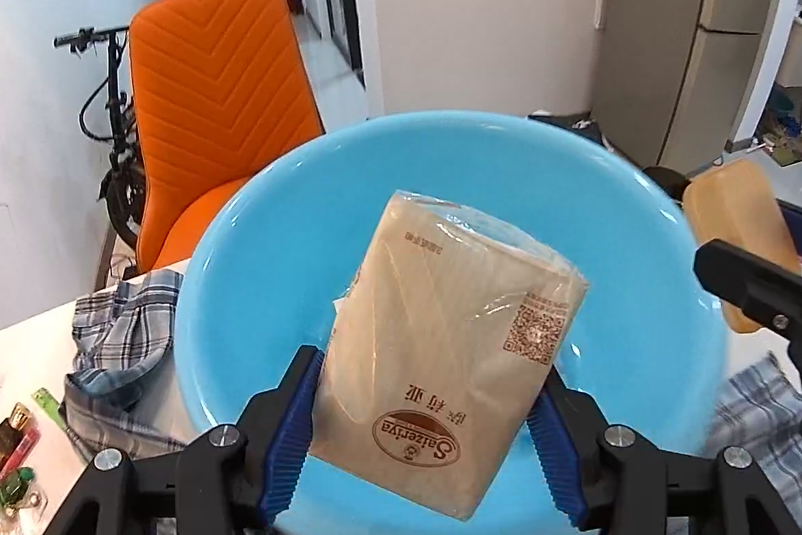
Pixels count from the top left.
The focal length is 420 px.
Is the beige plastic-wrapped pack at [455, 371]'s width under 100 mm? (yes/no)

yes

